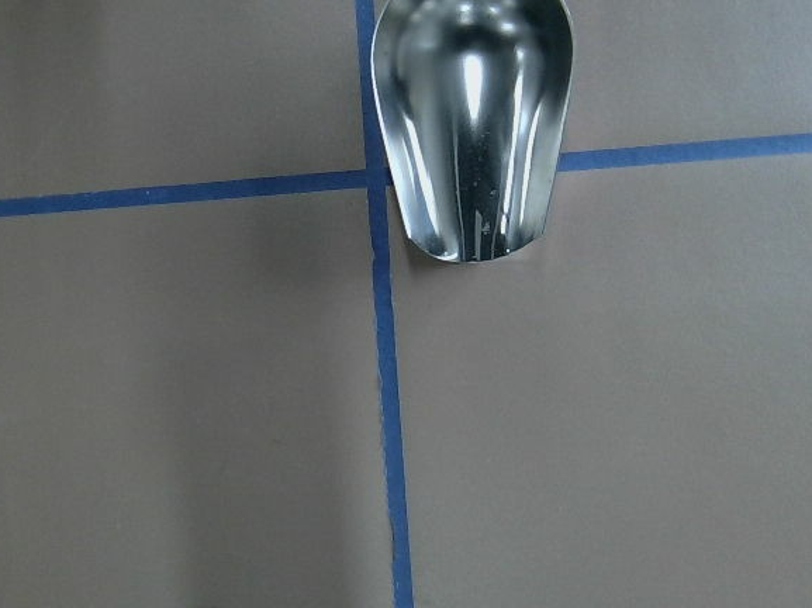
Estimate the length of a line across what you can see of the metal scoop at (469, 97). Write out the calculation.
True size ≈ 9.3 cm
Edge pixels: (376, 97), (567, 97)
Size in pixels = 567 − 376 = 191 px
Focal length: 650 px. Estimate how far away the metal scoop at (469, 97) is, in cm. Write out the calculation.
Distance = focal length × true size ÷ size in pixels = 650 × 9.3 ÷ 191 = 31.6 cm
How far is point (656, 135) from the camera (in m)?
0.345
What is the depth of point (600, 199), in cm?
34.5
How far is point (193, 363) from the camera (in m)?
0.356
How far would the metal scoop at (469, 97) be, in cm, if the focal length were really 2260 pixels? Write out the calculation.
Distance = focal length × true size ÷ size in pixels = 2260 × 9.3 ÷ 191 = 110.0 cm
